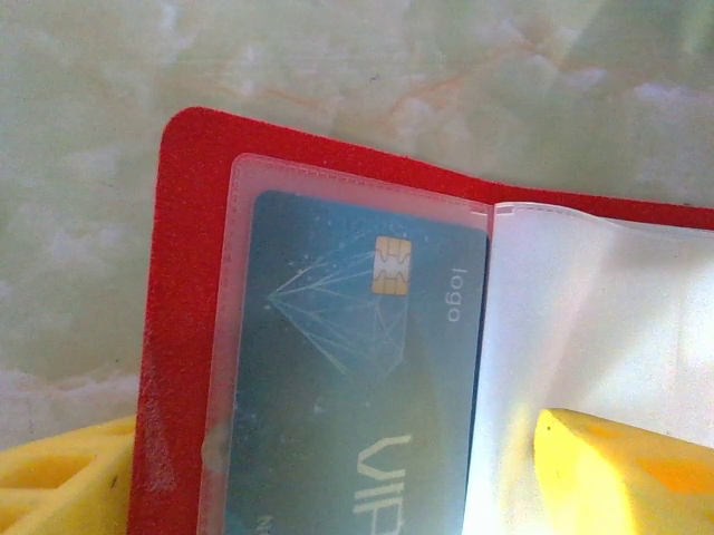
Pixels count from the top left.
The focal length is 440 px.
Distance from the point at (126, 422) to the point at (427, 187)? Measure in mm. Leave out the unit. 72
how far the point at (416, 514) from the point at (503, 137)
Measure in mm. Leave out the unit. 88
Of the two, the point at (126, 422) and the point at (503, 137), which is closest to the camera? point at (126, 422)
Relative to the camera, is the point at (118, 429) nearer than the point at (436, 106)? Yes.
From the camera, how far is the point at (52, 51)? Measure in mm. Leave out the unit. 93
What distance separates the point at (416, 514) from the camera? Measure in mm. Leave out the unit. 89
The point at (427, 187) — depth? Measure in mm. Leave out the unit. 89
The point at (52, 51) and the point at (436, 106): distance? Measure in mm. Leave out the unit. 86
